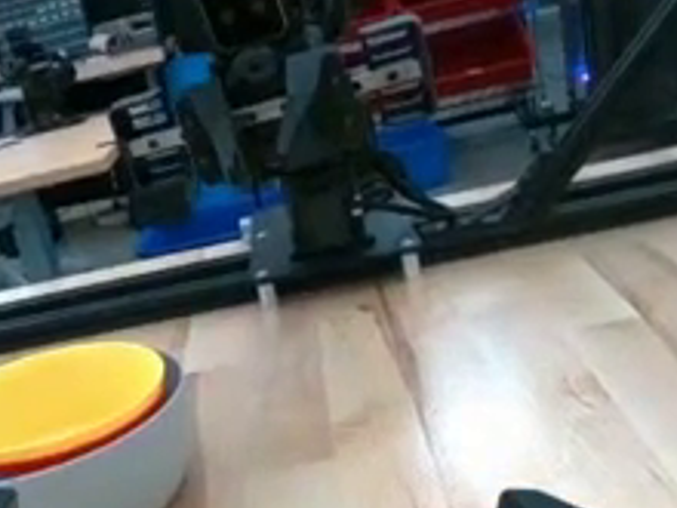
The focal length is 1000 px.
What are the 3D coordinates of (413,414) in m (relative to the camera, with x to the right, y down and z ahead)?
(0.039, 0.086, 0.541)

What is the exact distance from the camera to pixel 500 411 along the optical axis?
530mm

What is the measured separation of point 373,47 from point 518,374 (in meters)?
0.197

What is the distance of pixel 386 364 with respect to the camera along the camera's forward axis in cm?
61.0

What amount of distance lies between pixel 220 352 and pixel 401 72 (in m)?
0.221

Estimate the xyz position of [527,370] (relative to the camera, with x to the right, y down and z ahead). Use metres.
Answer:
(0.102, 0.066, 0.572)

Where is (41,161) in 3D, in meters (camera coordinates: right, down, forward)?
(-0.717, -0.224, 2.358)

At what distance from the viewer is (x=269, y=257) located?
2.617 ft

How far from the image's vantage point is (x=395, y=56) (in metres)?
0.581

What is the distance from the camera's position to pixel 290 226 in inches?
31.22

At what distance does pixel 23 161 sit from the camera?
2413 mm

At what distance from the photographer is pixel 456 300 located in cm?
69.8

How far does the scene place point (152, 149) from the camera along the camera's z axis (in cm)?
60.4

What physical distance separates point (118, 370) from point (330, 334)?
21.7 centimetres

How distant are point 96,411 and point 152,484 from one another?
1.77 inches

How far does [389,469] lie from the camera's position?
48.8cm

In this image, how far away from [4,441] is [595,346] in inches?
13.27
